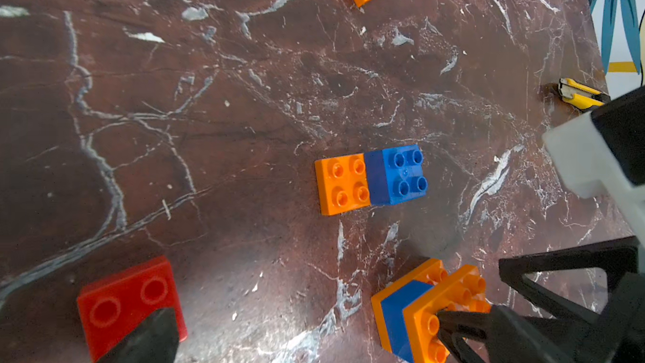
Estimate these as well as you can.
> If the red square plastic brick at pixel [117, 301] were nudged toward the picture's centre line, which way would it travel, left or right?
right
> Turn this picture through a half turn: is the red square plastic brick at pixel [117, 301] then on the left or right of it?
right
